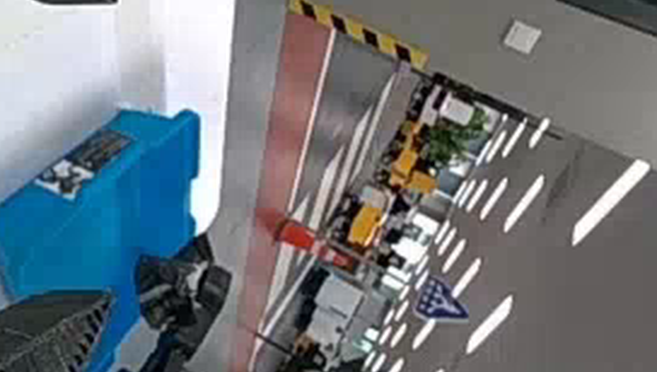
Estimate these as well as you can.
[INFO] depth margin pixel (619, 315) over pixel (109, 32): 3.5 m.
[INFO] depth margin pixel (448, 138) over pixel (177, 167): 10.7 m.
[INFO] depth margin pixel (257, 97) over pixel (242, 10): 0.7 m.
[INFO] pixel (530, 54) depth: 2.4 m.
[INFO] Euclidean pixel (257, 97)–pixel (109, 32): 2.7 m.
